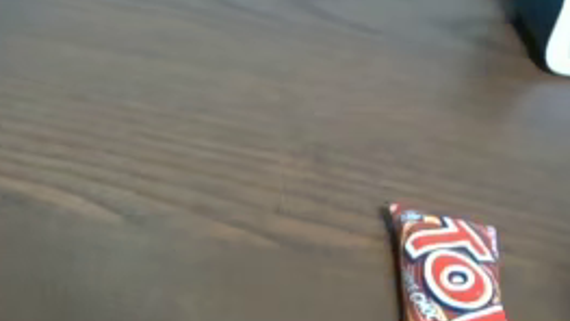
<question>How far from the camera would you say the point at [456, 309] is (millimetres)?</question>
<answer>~303 mm.</answer>
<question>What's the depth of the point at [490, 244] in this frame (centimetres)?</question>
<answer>~33.9 cm.</answer>
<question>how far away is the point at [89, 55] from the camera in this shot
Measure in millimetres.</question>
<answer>~411 mm.</answer>
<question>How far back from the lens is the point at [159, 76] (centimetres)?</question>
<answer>~40.9 cm.</answer>
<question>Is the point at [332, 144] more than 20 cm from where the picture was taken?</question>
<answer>Yes.</answer>
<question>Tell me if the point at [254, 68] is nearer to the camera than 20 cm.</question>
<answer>No.</answer>
